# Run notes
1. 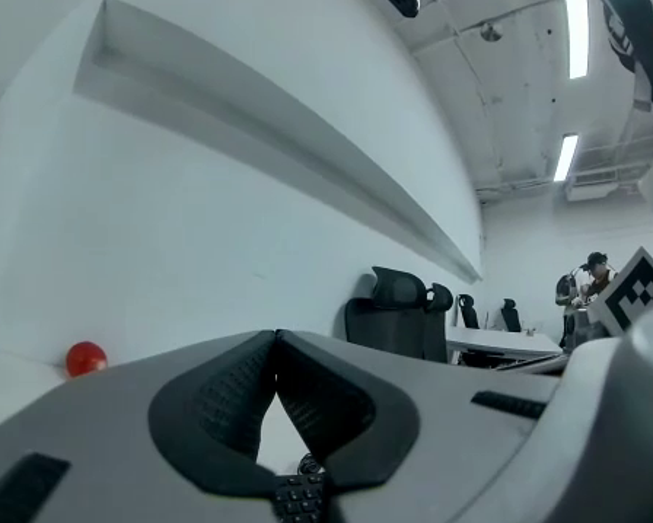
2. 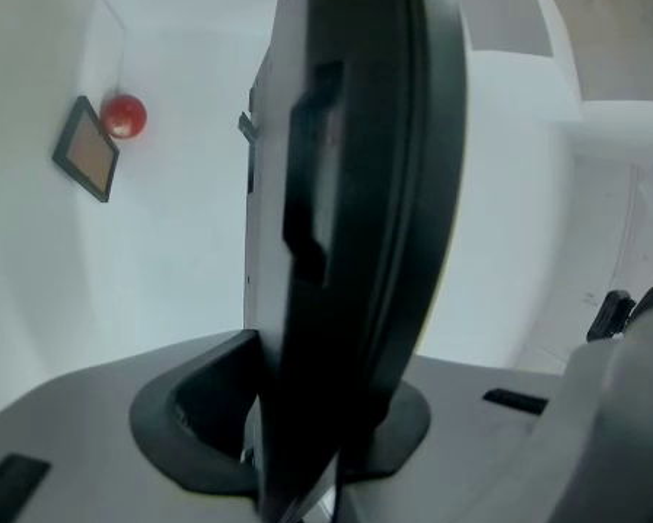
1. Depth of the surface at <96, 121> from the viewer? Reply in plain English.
0.189 metres.
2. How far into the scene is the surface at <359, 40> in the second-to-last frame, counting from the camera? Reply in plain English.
The camera is 0.790 metres from the surface at <359, 40> in the second-to-last frame.
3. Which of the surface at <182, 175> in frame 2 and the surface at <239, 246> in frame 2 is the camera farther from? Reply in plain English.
The farther one is the surface at <239, 246> in frame 2.
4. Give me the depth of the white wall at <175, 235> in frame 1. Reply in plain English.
Maybe 0.421 metres.
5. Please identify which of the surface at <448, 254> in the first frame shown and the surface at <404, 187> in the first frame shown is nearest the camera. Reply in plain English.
The surface at <404, 187> in the first frame shown is closest.
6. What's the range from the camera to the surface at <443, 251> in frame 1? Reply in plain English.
2.173 metres or so.
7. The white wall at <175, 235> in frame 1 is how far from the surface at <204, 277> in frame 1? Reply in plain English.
~0.125 metres
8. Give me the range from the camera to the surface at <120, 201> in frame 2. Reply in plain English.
Looks like 0.317 metres.
